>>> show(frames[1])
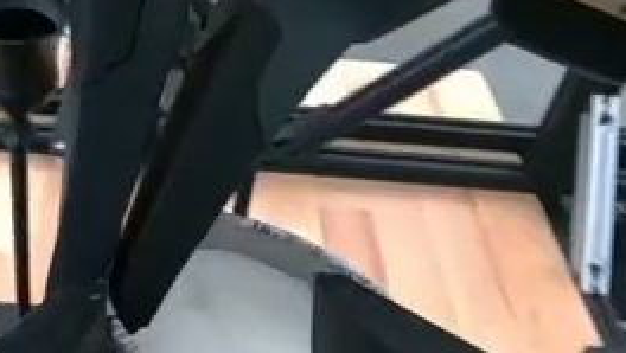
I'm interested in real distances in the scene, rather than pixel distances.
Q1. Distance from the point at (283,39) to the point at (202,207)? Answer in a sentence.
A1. They're about 25 mm apart.

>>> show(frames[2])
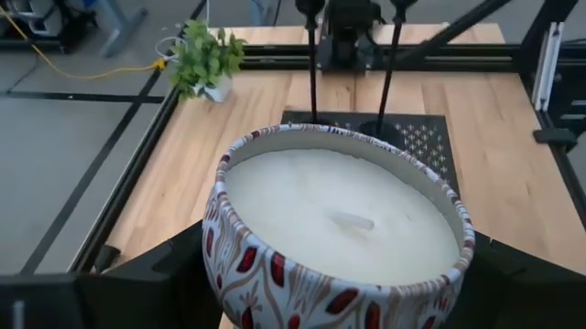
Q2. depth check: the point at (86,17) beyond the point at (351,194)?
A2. Yep

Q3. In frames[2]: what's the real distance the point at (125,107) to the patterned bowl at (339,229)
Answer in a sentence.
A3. The distance is about 2329 mm.

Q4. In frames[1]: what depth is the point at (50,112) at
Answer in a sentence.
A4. That's 659 mm.

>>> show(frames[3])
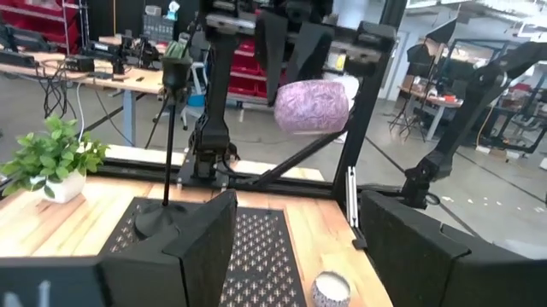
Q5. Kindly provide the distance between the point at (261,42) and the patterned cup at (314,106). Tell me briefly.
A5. Roughly 90 mm in a straight line.

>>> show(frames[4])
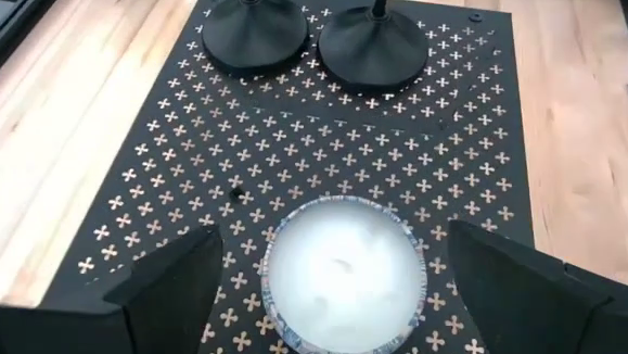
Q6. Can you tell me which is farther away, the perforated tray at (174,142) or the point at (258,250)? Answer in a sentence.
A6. The perforated tray at (174,142) lies farther out.

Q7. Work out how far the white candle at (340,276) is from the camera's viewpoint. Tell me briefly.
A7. 135 mm from the camera.

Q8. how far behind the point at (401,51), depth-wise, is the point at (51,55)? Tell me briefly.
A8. Something like 203 mm.

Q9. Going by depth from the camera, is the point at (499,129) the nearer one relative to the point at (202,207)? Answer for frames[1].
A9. Nope

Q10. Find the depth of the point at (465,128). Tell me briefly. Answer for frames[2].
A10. Somewhere near 552 mm.

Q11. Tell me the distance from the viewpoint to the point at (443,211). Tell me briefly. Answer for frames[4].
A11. About 176 mm.

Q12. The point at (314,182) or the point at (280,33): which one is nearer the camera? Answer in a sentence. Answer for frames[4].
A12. The point at (314,182) is closest.

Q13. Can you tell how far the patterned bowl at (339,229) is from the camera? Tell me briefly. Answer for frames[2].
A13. Looks like 81 mm.

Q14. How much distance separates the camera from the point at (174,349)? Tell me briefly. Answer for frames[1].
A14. About 118 mm from the camera.

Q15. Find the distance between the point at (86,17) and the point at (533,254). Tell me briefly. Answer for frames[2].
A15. Looks like 3562 mm.

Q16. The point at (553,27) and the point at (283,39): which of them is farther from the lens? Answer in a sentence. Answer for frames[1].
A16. I'd go with the point at (553,27).

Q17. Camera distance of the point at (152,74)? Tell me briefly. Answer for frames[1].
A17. About 100 mm from the camera.

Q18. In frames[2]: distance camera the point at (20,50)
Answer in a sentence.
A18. I'd say 2607 mm.

